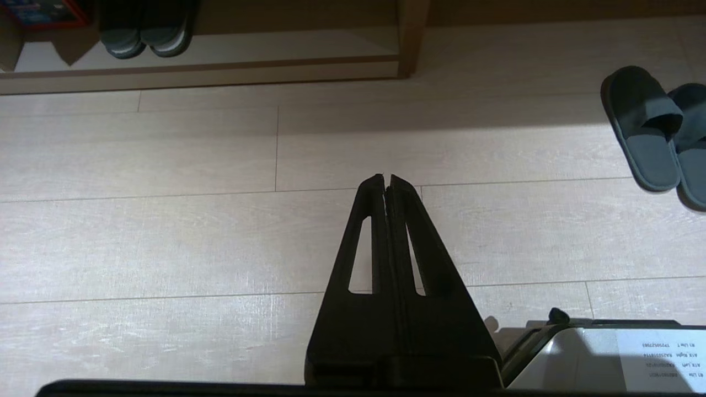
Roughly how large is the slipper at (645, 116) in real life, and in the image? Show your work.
Real size ≈ 26.2 cm
Endpoints: (624, 67), (676, 186)
Size in the image = √((676 − 624)² + (186 − 67)²) = 130 px
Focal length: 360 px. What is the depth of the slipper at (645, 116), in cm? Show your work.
Depth = focal length × real size ÷ size in the image = 360 × 26.2 ÷ 130 = 72.6 cm
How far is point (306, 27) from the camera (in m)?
0.738
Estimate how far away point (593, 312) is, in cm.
62.5
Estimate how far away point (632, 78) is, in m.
0.727
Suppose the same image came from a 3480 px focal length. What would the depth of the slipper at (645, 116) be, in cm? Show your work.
Depth = focal length × real size ÷ size in the image = 3480 × 26.2 ÷ 130 = 701.4 cm
